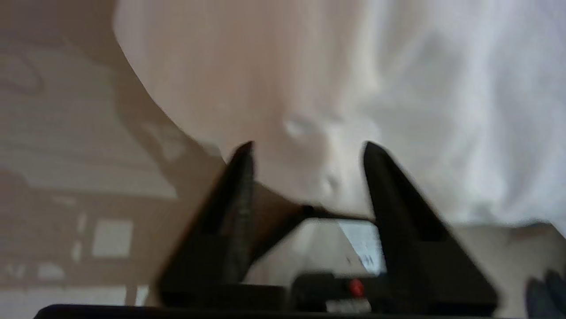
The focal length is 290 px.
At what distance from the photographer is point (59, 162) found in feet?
1.80

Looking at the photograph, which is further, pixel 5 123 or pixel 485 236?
pixel 485 236

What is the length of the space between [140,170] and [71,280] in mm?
253

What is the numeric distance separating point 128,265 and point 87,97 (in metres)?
0.35

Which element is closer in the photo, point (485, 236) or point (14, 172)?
point (14, 172)

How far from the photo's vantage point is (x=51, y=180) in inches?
21.45

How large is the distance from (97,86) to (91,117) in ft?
0.21

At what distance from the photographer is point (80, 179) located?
56.4 centimetres

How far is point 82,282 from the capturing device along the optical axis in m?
0.57

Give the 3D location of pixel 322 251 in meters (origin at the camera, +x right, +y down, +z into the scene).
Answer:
(0.104, 0.248, 0.795)

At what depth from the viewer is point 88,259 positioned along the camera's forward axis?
576 mm

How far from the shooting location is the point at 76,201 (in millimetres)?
563

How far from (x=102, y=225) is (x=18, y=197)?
0.489 feet

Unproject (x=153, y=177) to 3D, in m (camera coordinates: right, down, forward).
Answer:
(-0.285, 0.034, 0.618)

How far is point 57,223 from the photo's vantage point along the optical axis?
0.55m

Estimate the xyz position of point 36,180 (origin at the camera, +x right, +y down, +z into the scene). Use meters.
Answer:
(-0.472, 0.036, 0.535)

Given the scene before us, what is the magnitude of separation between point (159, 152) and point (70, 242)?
24.5cm

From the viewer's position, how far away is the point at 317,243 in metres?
0.79

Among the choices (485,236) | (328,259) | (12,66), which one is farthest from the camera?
(485,236)

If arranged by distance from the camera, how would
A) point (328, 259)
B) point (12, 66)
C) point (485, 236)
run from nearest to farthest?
1. point (12, 66)
2. point (328, 259)
3. point (485, 236)

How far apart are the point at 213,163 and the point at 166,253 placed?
0.23 m

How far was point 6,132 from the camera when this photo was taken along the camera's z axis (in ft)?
1.69
